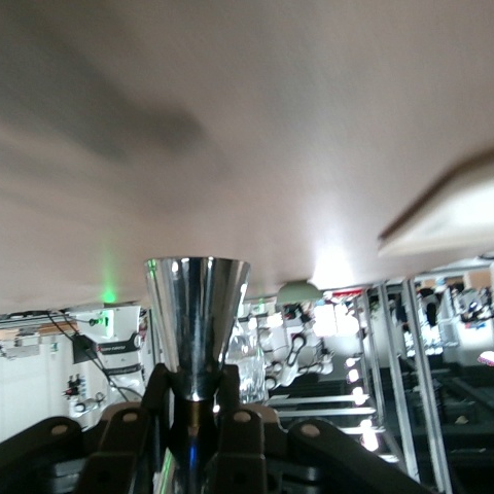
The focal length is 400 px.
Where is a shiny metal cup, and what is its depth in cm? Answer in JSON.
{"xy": [198, 292], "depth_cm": 13.4}
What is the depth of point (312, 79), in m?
0.107
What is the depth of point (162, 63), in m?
0.092
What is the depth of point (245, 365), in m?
0.591
